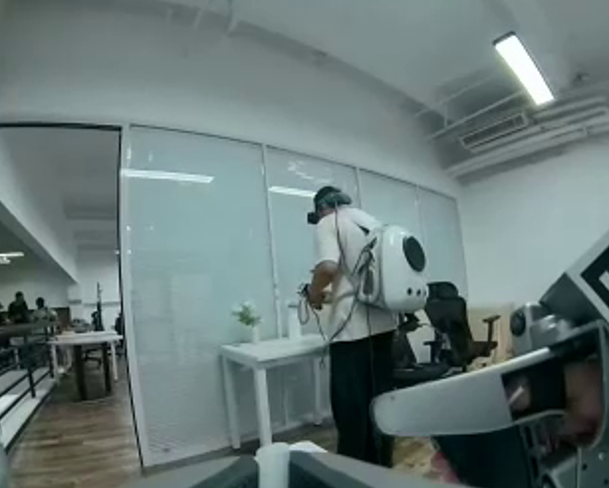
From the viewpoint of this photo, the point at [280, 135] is 2.51 m away.
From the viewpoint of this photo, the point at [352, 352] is 1.33 m away.
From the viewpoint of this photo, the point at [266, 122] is 2.45 m away.
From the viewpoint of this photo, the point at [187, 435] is 1.53 m away.
